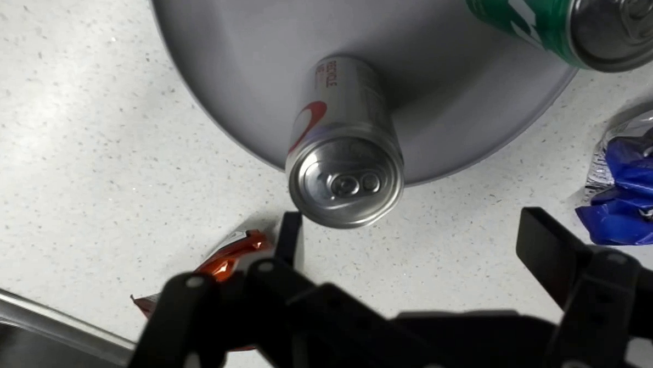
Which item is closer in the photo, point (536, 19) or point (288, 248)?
point (288, 248)

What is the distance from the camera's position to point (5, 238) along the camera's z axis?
1.096 feet

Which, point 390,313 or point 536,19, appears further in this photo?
point 390,313

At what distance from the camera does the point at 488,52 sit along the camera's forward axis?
0.256m

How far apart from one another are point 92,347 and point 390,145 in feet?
1.332

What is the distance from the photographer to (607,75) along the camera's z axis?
0.888ft

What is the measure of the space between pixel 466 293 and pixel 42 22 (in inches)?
15.56

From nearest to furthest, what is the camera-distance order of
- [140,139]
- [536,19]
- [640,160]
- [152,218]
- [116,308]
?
[536,19] → [640,160] → [140,139] → [152,218] → [116,308]

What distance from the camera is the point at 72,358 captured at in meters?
0.632

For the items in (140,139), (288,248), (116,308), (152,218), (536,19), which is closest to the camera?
(288,248)

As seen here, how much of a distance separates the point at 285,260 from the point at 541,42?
0.474ft

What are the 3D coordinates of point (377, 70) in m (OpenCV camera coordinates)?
(0.034, -0.074, 0.262)

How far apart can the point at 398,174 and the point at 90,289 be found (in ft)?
1.073

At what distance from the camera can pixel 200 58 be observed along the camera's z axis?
0.815 feet

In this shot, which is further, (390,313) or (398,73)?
(390,313)

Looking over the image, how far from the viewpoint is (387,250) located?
354 mm

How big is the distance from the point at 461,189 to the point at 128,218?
269mm

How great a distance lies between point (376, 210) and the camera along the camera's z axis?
7.31 inches

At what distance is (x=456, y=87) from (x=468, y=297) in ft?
0.725

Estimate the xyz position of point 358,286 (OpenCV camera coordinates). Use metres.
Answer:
(0.030, 0.097, 0.378)

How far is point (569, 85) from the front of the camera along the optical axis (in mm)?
275

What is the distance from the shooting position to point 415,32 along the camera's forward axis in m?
0.249

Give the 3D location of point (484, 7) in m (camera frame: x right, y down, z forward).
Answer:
(0.084, -0.094, 0.211)
